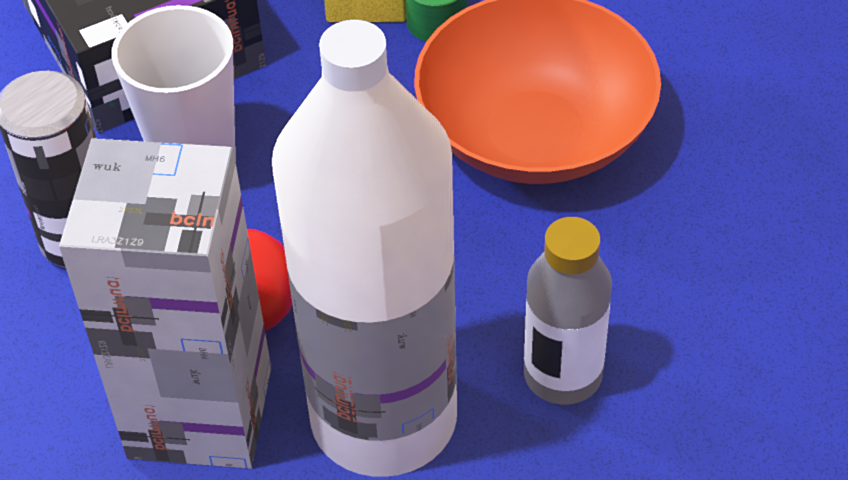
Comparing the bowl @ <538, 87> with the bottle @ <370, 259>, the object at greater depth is the bowl.
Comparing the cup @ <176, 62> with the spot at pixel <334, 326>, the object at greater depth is the cup @ <176, 62>.
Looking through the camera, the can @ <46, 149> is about 98.8 centimetres away.
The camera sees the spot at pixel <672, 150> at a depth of 113.1 centimetres.
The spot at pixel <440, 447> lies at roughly 98.8 centimetres from the camera.
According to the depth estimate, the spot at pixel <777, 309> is 104.8 centimetres from the camera.
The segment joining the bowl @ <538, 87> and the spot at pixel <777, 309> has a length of 23.4 centimetres.
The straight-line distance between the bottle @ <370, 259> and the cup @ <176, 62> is 33.0 centimetres.
